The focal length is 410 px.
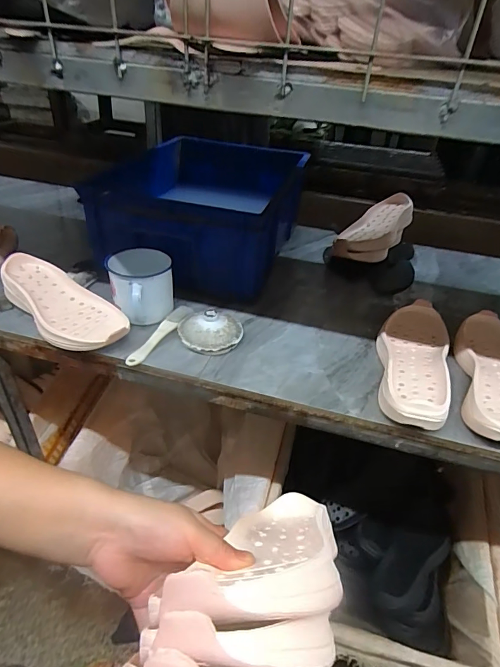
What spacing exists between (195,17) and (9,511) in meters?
0.42

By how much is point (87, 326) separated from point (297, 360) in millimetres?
338

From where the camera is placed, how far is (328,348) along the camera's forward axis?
66.5 cm

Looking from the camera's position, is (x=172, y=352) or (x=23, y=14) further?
(x=172, y=352)

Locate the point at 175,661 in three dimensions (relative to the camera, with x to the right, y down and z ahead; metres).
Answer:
(-0.036, 0.158, 0.196)

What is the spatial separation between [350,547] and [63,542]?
83.9cm

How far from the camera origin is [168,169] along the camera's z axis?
3.819ft

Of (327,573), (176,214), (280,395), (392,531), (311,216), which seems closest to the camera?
(327,573)

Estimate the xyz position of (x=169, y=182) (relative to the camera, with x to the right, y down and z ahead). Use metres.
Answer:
(-0.236, -0.442, 1.193)

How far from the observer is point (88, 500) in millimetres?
300

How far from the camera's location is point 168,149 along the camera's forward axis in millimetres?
1115

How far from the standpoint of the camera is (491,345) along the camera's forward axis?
650 millimetres

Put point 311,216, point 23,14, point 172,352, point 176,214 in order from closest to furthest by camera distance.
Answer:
point 23,14 < point 172,352 < point 176,214 < point 311,216

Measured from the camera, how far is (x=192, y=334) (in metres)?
0.63

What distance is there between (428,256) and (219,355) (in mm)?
609

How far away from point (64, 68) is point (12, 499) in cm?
39.6

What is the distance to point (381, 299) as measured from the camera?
880 mm

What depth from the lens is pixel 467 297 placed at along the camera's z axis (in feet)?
2.74

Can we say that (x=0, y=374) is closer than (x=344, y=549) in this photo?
Yes

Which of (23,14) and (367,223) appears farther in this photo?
(367,223)

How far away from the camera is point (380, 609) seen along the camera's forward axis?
767 millimetres

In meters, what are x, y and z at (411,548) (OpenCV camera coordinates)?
(0.344, 0.457, 0.865)

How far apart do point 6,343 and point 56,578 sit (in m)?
0.93
